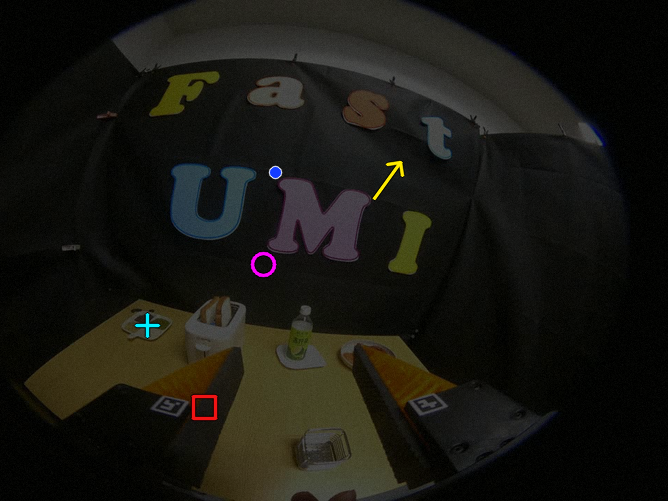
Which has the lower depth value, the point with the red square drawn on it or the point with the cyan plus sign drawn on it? It looks like the point with the red square drawn on it is nearer.
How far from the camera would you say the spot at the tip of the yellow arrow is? About 34.0 inches.
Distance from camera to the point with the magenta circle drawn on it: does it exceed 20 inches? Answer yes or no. Yes
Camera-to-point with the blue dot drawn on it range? Around 29.7 inches.
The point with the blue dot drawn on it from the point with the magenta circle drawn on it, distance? My estimate is 15.4 inches.
